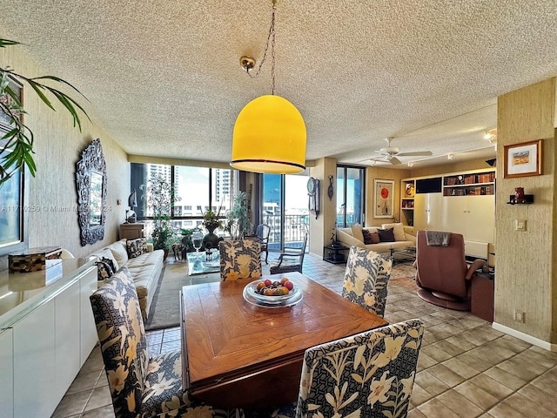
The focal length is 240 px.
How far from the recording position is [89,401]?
1.65 metres

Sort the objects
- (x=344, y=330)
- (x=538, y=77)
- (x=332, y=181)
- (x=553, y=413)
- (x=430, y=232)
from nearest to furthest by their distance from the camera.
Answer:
(x=344, y=330), (x=553, y=413), (x=538, y=77), (x=430, y=232), (x=332, y=181)

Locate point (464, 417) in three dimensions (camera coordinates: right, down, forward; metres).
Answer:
(1.19, 1.34, 1.54)

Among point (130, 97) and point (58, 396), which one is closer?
point (58, 396)

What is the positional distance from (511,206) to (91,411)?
13.2 feet

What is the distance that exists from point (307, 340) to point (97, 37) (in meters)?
2.40

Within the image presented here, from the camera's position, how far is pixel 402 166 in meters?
7.38

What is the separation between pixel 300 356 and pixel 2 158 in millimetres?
2132

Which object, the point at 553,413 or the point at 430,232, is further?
the point at 430,232

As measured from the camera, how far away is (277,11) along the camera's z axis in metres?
1.45

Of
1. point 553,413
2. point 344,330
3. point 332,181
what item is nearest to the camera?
point 344,330

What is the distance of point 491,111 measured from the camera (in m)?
3.00

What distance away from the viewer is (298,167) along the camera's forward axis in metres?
1.45

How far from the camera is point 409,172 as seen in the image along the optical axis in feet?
25.7

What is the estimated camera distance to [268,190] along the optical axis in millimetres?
7102

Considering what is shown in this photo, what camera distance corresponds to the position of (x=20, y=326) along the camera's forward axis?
1152mm

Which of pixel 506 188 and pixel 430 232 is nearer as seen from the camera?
pixel 506 188

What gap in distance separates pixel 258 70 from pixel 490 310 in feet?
11.9

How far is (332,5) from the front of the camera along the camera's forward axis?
4.59ft

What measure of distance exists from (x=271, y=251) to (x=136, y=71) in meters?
5.50

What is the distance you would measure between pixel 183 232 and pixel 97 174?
2625mm

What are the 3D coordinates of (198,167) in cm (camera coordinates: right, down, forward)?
(-216, -112, 653)

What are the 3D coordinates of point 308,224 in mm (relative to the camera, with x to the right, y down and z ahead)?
(849, 431, 6797)
